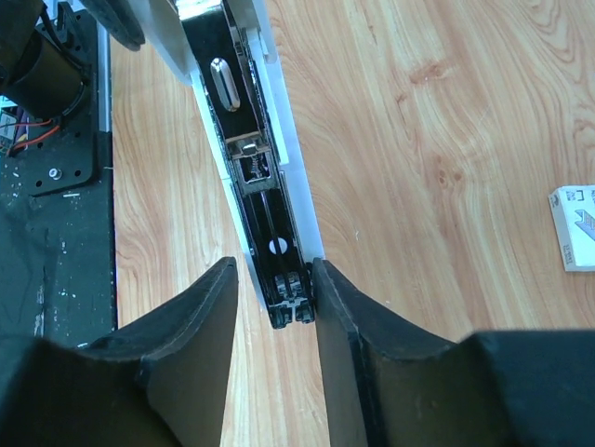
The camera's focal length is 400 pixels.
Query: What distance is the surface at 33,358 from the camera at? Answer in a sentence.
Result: Measured from the camera, the surface at 33,358 is 3.3cm away.
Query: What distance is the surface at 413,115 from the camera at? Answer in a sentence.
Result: Measured from the camera, the surface at 413,115 is 31.9cm away.
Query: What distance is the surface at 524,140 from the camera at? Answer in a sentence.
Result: Measured from the camera, the surface at 524,140 is 29.9cm away.
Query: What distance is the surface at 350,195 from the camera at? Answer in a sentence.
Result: Measured from the camera, the surface at 350,195 is 30.9cm away.
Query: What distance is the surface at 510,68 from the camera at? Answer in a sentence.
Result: Measured from the camera, the surface at 510,68 is 31.6cm away.
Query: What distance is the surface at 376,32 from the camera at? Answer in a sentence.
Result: Measured from the camera, the surface at 376,32 is 34.6cm away.
